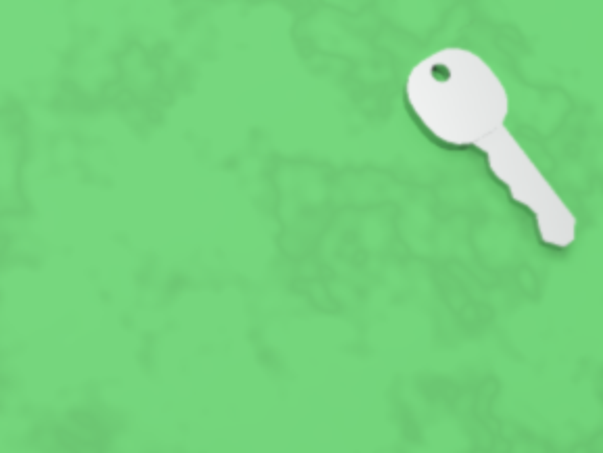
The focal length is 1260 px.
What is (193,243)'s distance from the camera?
218mm

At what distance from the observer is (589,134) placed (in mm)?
245

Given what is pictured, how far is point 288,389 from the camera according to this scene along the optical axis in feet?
0.700

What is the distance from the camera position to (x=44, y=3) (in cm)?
22.8

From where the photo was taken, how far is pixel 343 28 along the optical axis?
0.788ft

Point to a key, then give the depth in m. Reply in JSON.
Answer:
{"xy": [480, 130], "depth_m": 0.235}
